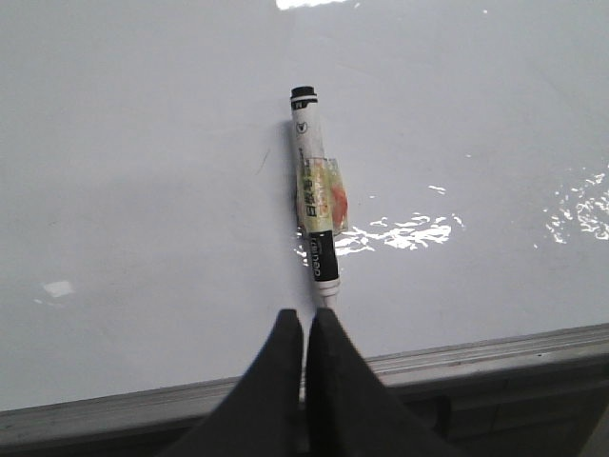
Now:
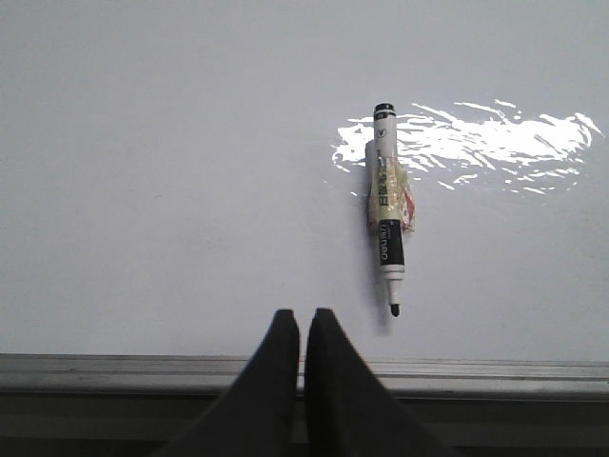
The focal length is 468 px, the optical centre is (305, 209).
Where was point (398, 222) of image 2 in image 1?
[329, 232]
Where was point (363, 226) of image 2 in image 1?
[293, 226]
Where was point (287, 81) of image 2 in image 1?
[183, 52]
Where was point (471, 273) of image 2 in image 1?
[409, 264]
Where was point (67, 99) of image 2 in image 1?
out of view
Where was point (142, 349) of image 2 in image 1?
[76, 395]
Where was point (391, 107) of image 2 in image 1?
[311, 90]
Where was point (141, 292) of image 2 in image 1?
[60, 337]
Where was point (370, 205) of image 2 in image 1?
[298, 207]
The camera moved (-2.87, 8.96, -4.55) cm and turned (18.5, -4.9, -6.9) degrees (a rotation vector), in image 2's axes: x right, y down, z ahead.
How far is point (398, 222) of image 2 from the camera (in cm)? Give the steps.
In image 1: (329, 232)
Lens distortion: small
Corrected for the turn = (329, 232) rotated by (-18.5, 4.9, 6.9) degrees = (360, 398)
Shift in y = 398 − 222 = 176 px
Pixels from centre = 398 − 209 = 189 px
Depth = (focal length × move down − pixels from centre × move ahead) / shift = (468 × 8.96 − 189 × (-4.55)) / 176 = (4193.28 − (-859.95)) / 176 = 5053.23 / 176 = 28.7 cm
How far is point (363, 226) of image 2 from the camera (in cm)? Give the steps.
In image 1: (293, 226)
Lens distortion: small
Corrected for the turn = (293, 226) rotated by (-18.5, 4.9, 6.9) degrees = (322, 385)
Shift in y = 385 − 226 = 159 px
Pixels from centre = 385 − 209 = 176 px
Depth = (focal length × move down − pixels from centre × move ahead) / shift = (468 × 8.96 − 176 × (-4.55)) / 159 = (4193.28 − (-800.8)) / 159 = 4994.08 / 159 = 31.4 cm
